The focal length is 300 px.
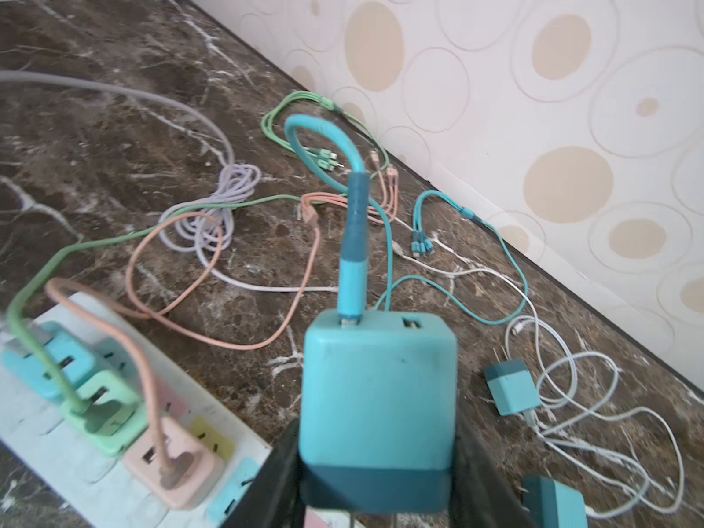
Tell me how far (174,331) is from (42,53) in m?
0.40

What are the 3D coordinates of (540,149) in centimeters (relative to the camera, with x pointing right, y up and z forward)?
(25.6, 14.4, 37.8)

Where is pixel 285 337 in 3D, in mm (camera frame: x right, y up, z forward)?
(-60, -64, 283)

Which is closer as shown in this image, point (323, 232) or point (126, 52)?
point (323, 232)

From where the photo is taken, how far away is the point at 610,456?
0.976ft

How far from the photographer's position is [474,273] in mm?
387

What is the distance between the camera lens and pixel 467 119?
41.4 cm

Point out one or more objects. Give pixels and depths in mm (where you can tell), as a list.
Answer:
- teal cable (351, 238)
- long white power strip (45, 439): 191 mm
- teal plug (377, 393): 74 mm

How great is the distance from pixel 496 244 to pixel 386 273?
197 mm

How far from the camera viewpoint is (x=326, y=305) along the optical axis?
31.0cm

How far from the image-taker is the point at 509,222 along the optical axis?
455 millimetres

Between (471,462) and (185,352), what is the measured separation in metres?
0.25

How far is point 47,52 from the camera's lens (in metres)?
0.40

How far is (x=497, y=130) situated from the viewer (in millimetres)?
397

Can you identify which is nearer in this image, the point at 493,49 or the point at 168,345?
the point at 168,345

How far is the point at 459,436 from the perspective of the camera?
78 mm

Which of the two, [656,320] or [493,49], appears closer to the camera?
[493,49]

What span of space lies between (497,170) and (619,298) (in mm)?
259
